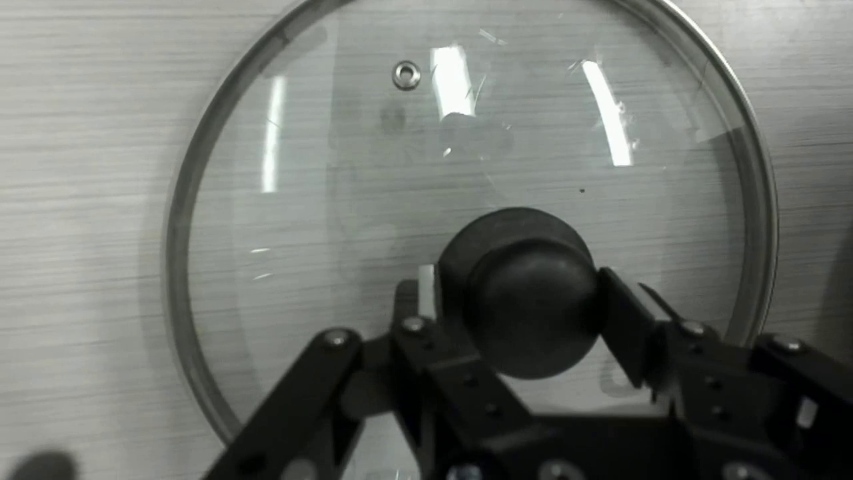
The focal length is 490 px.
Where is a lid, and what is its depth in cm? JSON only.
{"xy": [407, 115], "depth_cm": 19.1}
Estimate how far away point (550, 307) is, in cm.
15.3
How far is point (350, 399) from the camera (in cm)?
11.1
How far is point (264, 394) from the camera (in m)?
0.20
